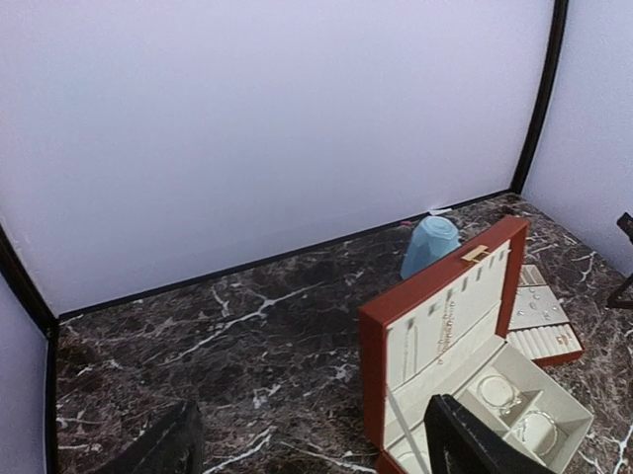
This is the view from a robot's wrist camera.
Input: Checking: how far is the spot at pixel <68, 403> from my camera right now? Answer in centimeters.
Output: 34.5
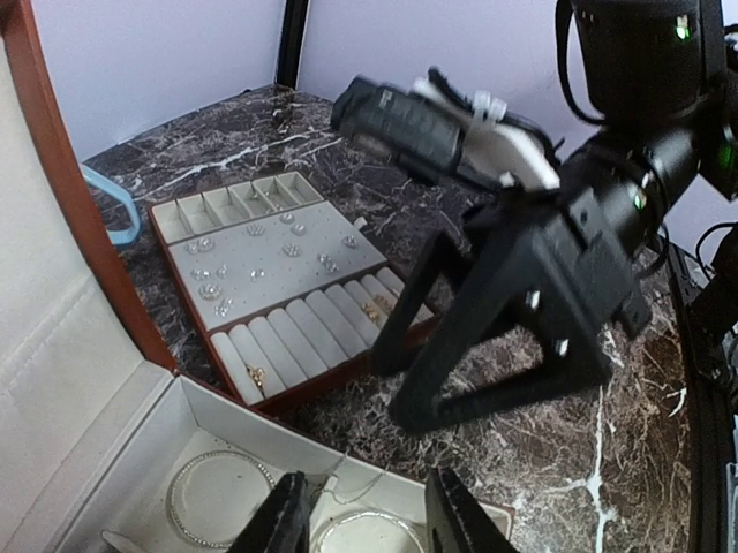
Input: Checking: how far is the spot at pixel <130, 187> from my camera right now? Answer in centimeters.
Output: 35.6
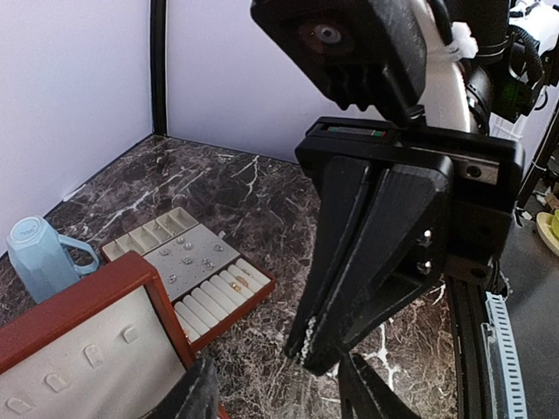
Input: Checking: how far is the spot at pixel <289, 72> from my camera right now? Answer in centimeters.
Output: 63.0
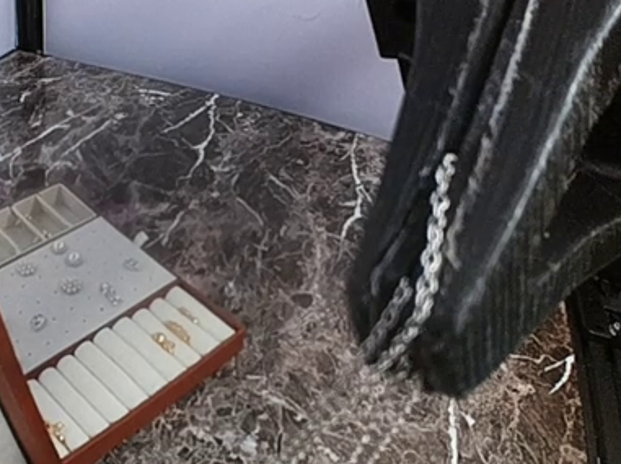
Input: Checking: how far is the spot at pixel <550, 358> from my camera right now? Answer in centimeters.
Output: 43.2
